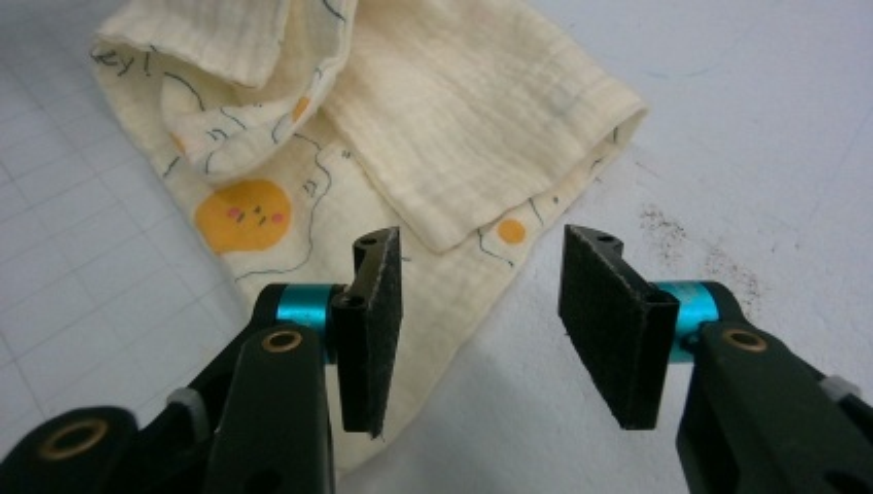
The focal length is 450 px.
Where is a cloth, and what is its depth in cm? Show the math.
Pixel: (435, 124)
Edges: (214, 252), (563, 34)
Size in the image = sqrt((563 - 214)^2 + (252 - 34)^2) = 411 px
True size ≈ 15.3 cm
Depth = focal length * true size / size in the image = 450 * 15.3 / 411 = 16.8 cm
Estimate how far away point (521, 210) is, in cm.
16.1
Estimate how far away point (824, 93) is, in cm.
22.5
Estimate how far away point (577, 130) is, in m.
0.161
